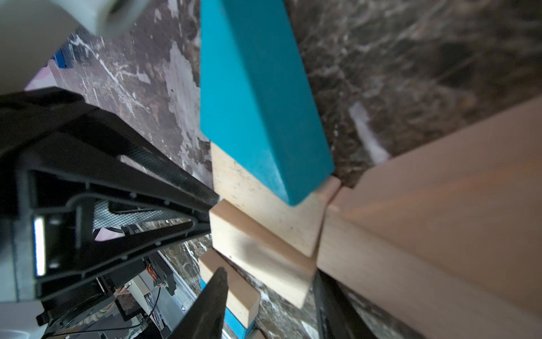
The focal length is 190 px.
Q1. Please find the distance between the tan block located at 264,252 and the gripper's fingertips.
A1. I estimate 0.7 inches.

